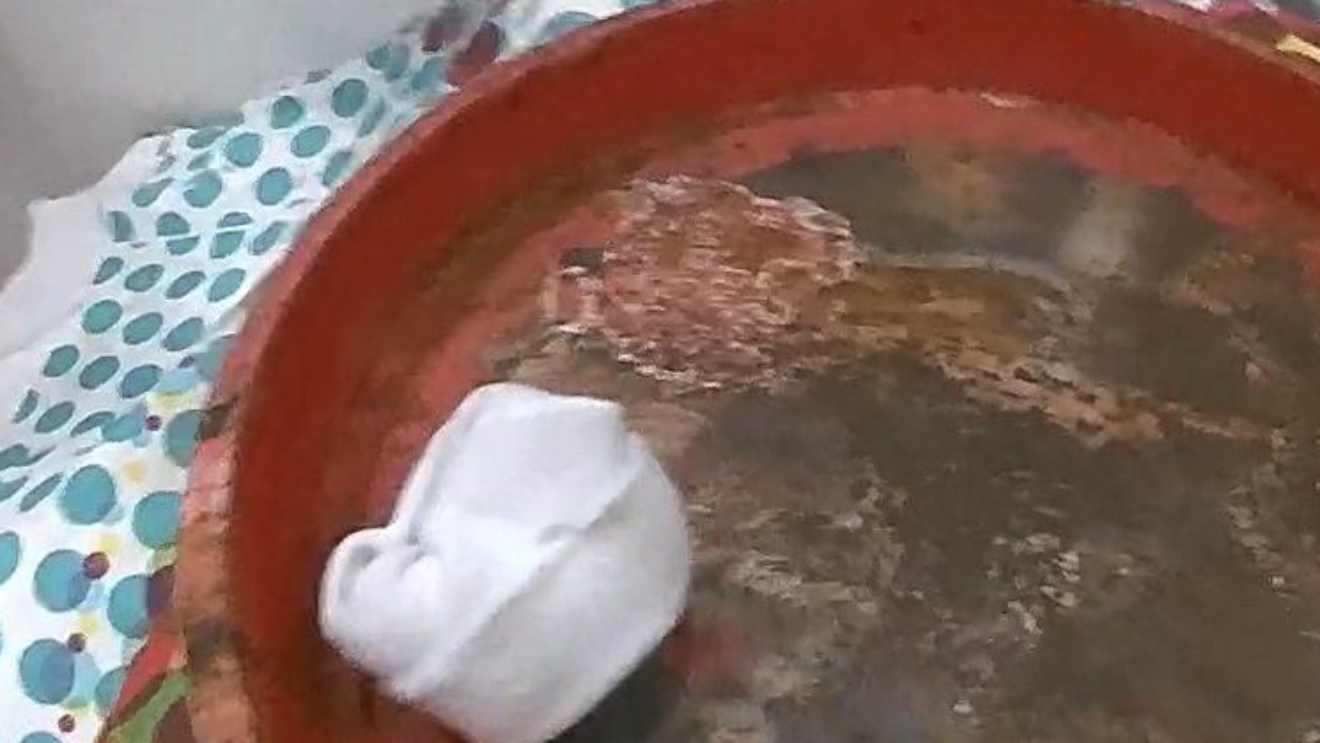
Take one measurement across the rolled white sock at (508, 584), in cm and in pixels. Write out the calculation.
Real size ≈ 5.8 cm
Edge pixels: (406, 705), (637, 434)
Size in pixels = √((637 − 406)² + (705 − 434)²) = 356 px
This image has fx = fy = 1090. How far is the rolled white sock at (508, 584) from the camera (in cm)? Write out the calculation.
Distance = focal length × real size ÷ size in pixels = 1090 × 5.8 ÷ 356 = 17.8 cm
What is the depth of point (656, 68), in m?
0.291
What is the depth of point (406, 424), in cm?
25.3
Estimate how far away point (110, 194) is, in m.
0.639
